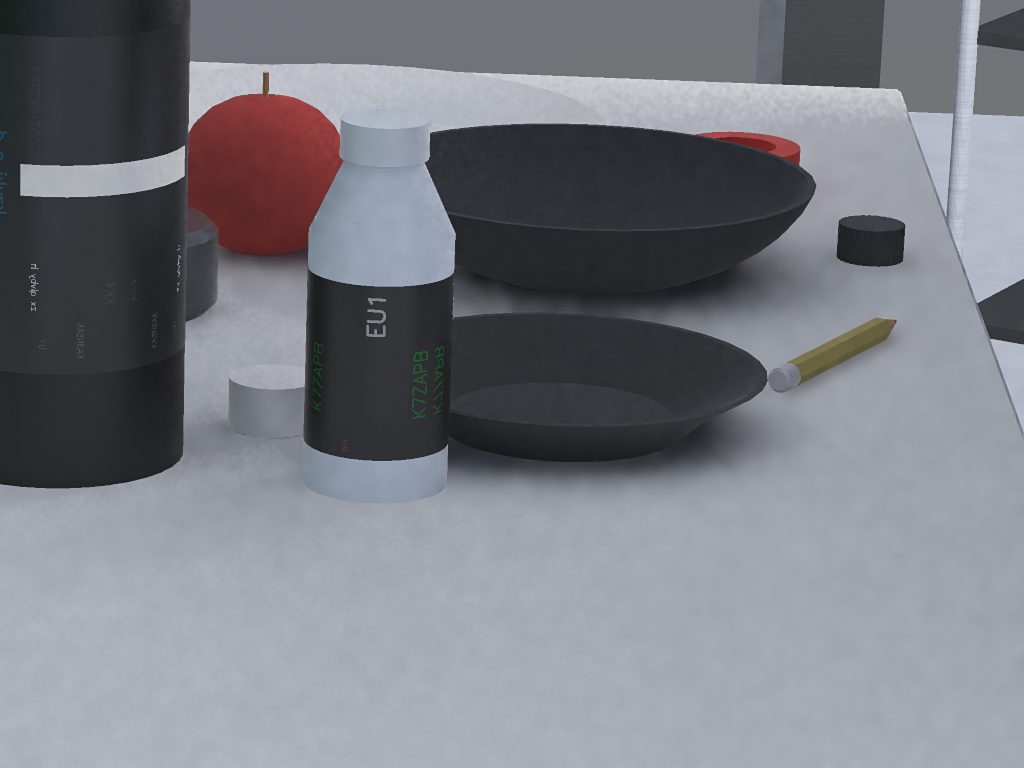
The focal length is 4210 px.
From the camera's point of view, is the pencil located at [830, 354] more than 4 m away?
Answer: No
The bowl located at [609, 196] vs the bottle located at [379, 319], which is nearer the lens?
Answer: bottle
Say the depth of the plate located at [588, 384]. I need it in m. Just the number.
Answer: 1.55
